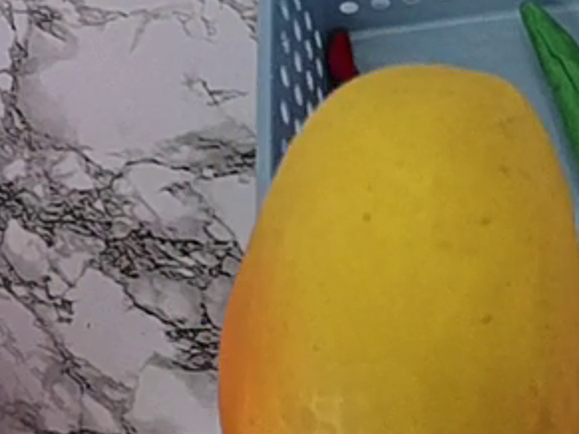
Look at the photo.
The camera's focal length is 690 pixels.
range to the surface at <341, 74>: 306 millimeters.
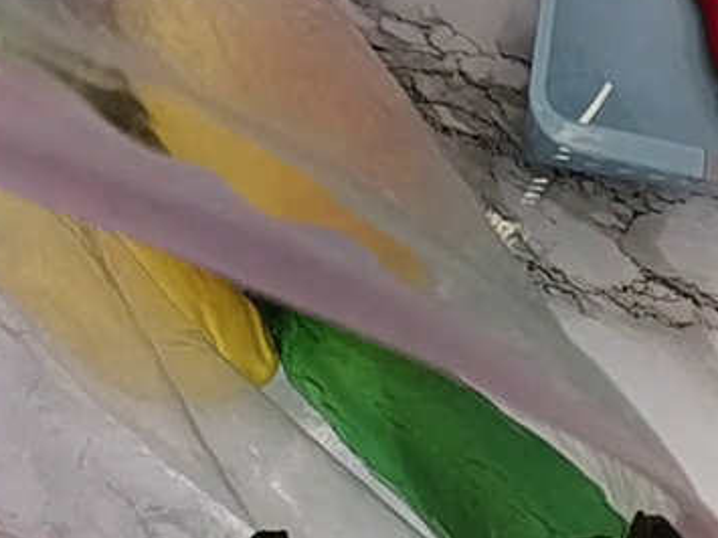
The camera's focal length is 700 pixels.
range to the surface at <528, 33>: 311 millimeters.
